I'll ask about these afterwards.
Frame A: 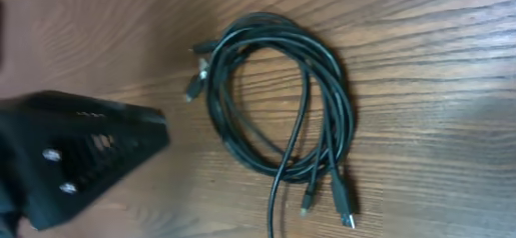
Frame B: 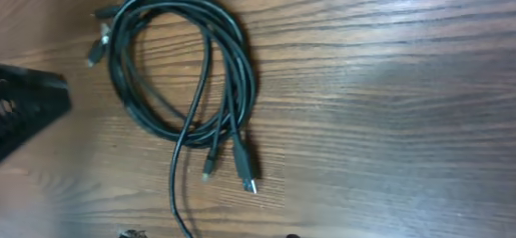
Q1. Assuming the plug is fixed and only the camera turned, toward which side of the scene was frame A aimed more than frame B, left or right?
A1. left

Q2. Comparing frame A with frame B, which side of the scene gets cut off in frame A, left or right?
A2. right

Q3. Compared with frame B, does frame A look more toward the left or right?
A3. left

